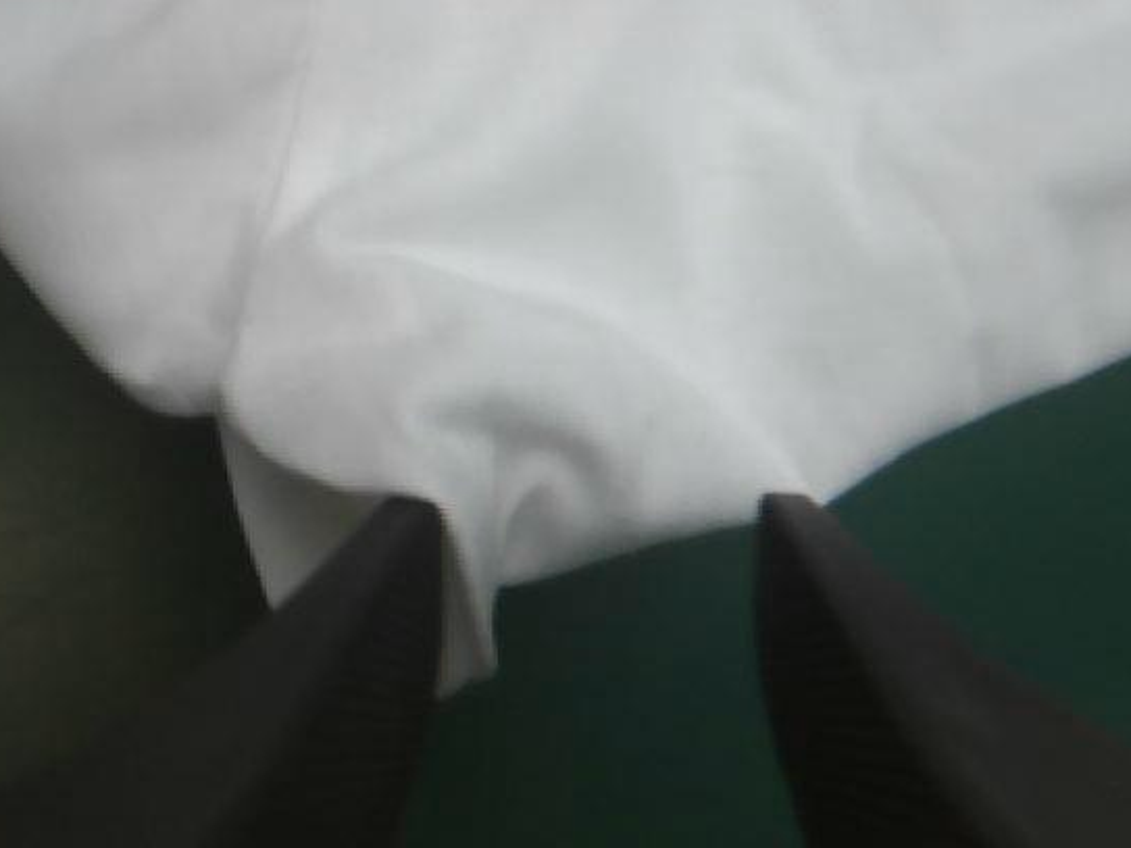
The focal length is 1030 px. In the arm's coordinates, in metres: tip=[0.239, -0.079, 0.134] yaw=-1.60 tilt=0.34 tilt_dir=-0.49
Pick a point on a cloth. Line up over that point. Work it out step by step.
Cloth: pixel (580, 196)
Spot straight below the gripper: (579, 508)
Gap right in the image ≈ 0.004 m
Gap up in the image ≈ 0.045 m
Image right, in the arm's axes = (cos(yaw), sin(yaw)) = (cos(-1.60), sin(-1.60)) = (-0.029, -1.000)
Image up, in the arm's axes = (-sin(yaw), cos(yaw)) = (1.000, -0.029)
Move = gap right · image right + gap up · image up = 0.004 · (-0.029, -1.000) + 0.045 · (1.000, -0.029) = (0.045, -0.005) m
Target = tip + move = (0.239, -0.079) + (0.045, -0.005) = (0.284, -0.084) m
Distance to move = √(0.045² + (-0.005)²) = 0.045 m
Lined up before the move (within 0.02 m)? 0.045 ≥ 0.02, so no
